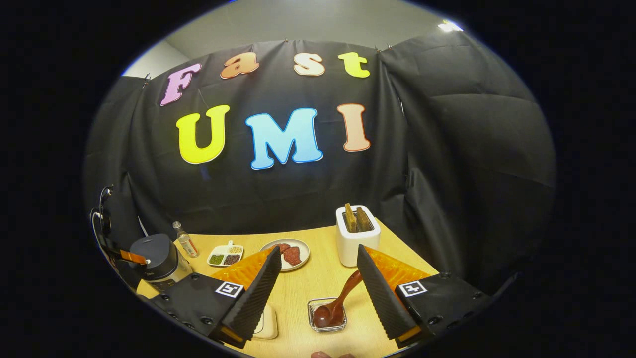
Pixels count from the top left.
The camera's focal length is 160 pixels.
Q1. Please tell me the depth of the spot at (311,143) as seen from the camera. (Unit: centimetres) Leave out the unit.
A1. 78

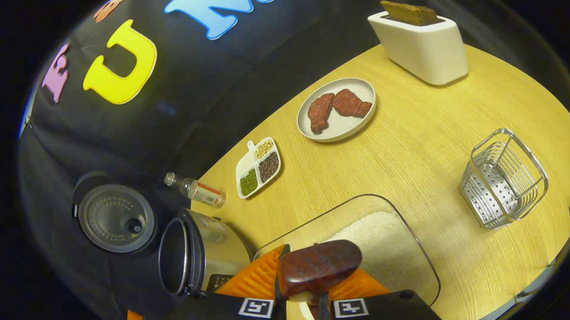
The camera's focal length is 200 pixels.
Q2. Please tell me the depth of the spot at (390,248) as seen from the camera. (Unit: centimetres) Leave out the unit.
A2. 21

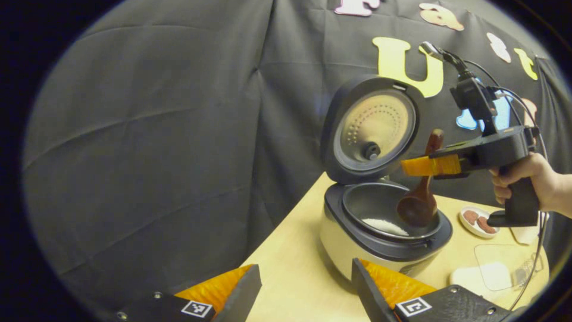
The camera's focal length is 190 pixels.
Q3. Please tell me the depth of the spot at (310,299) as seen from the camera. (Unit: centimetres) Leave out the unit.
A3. 27

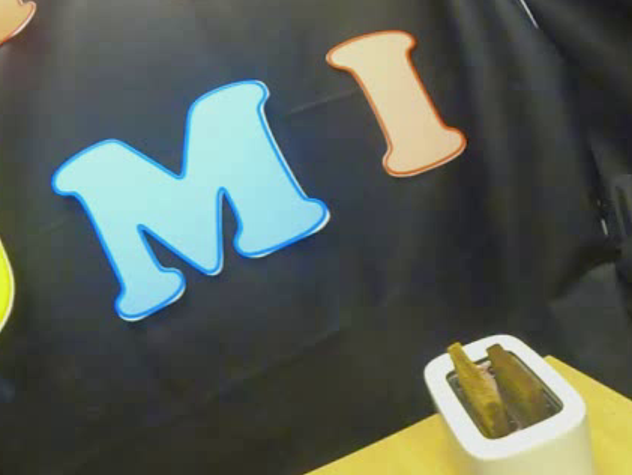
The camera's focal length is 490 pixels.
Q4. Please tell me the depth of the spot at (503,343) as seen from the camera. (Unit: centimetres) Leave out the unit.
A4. 53

